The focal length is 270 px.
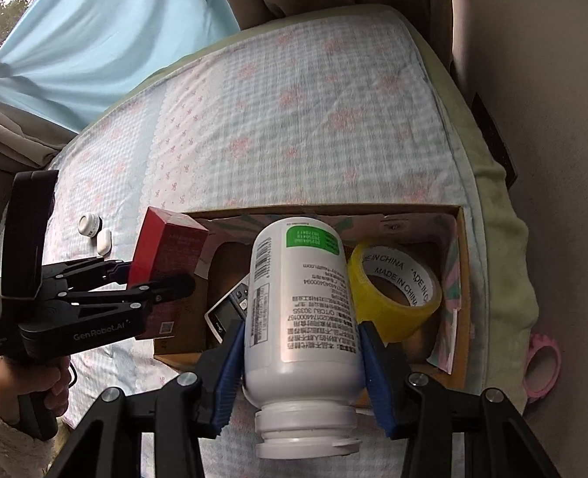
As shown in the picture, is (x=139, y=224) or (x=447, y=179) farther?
(x=139, y=224)

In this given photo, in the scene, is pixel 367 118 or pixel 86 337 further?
pixel 367 118

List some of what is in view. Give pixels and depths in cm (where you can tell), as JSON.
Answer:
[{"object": "cardboard box", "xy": [460, 267], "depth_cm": 18.2}, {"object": "yellow tape roll", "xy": [396, 293]}, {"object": "grey remote", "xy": [228, 306]}, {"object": "white pill bottle", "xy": [300, 306], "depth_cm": 8.8}, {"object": "red box", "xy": [169, 241], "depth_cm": 16.3}]

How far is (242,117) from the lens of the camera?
1.347 ft

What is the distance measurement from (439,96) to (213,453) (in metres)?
0.616

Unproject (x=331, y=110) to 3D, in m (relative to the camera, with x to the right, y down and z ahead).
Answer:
(0.053, -0.187, 0.360)

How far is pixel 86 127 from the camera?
2.177 ft

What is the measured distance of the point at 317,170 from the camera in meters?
0.341

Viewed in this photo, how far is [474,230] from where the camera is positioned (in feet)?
0.834

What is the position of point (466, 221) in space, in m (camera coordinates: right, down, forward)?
(0.193, -0.022, 0.258)

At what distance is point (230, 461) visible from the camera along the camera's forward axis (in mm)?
272

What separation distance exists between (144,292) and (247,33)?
64.7 centimetres

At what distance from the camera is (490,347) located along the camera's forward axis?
220mm

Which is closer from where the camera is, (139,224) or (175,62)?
(139,224)

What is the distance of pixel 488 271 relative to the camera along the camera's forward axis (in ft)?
0.801

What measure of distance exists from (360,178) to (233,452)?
1.317 feet

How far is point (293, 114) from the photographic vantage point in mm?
378

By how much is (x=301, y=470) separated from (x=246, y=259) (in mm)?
278
